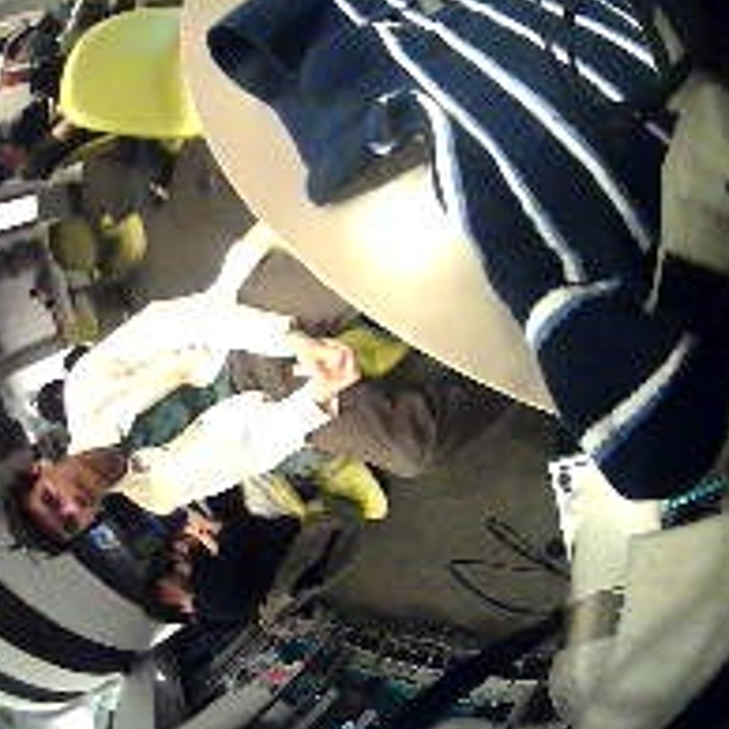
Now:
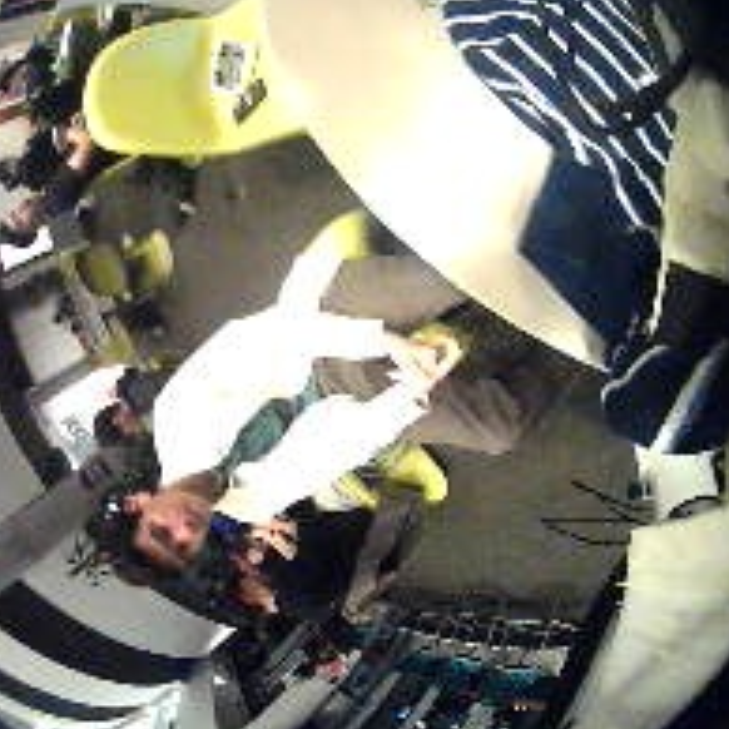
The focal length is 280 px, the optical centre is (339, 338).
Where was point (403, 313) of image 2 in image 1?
[317, 313]
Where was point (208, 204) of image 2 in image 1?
[182, 191]
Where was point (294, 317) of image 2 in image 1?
[208, 305]
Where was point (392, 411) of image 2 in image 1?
[302, 414]
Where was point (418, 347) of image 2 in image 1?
[323, 349]
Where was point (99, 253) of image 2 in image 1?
[75, 228]
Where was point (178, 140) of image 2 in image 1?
[146, 122]
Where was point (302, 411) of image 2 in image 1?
[213, 403]
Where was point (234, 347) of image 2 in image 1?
[144, 327]
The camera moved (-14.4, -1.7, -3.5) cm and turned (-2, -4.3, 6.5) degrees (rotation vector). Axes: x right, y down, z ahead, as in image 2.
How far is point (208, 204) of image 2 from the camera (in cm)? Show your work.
Same point in image 1: (182, 191)
Lens distortion: too large to triangulate
Depth: about 161.0 cm
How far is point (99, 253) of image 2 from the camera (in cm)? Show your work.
Same point in image 1: (75, 228)
Lens distortion: too large to triangulate
Depth: about 167.2 cm
